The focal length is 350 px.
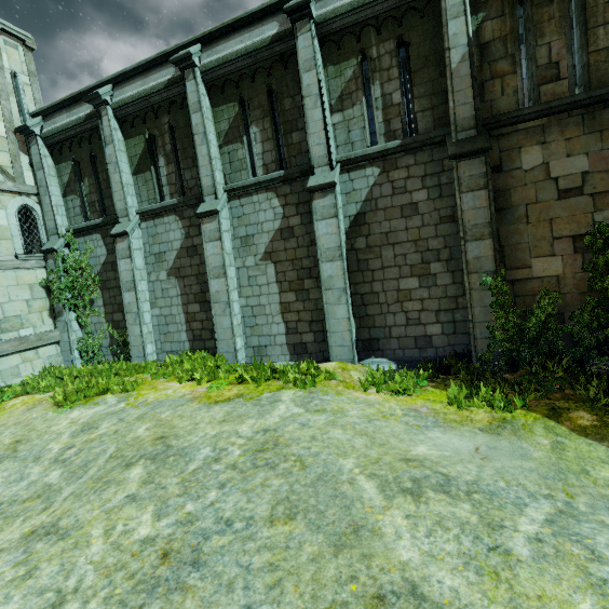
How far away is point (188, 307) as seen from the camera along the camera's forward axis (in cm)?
1185

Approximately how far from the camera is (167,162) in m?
11.7

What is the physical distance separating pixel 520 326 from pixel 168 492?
299 inches

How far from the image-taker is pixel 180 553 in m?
3.40

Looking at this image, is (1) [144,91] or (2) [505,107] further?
(1) [144,91]

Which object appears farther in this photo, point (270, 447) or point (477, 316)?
point (477, 316)

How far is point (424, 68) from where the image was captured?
8567 mm

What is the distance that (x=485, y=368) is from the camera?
25.1 ft

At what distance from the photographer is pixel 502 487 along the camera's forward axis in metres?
3.95

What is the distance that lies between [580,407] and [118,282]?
13898 mm

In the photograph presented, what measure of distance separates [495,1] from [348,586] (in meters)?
11.3

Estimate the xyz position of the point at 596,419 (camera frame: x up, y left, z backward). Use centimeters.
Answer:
(-180, -458, -540)

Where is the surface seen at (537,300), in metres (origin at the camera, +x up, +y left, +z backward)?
(0.09, -5.27, -7.79)

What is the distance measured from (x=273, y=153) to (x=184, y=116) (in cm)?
348

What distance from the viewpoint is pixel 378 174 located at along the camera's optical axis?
30.4ft

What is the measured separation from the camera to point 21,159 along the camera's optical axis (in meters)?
13.2

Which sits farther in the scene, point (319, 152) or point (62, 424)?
point (319, 152)

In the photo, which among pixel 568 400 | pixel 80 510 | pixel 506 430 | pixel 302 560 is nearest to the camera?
pixel 302 560

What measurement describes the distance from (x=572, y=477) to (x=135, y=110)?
47.8 feet

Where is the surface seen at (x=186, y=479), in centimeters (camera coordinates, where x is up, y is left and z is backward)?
(-235, 158, -465)

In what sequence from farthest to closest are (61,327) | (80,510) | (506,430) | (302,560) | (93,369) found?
(61,327)
(93,369)
(506,430)
(80,510)
(302,560)

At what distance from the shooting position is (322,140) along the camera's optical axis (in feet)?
30.6

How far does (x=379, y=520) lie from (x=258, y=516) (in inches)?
50.6
